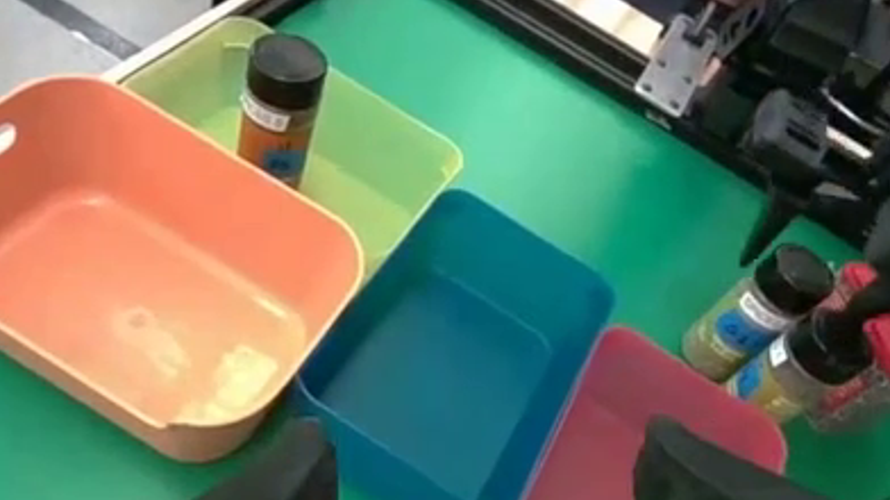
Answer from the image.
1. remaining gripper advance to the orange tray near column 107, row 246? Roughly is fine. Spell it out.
Thirty-three centimetres.
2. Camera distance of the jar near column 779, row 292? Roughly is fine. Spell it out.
Forty-six centimetres.
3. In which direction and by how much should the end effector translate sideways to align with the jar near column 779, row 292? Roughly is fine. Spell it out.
Right by twenty-two centimetres.
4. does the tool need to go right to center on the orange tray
No.
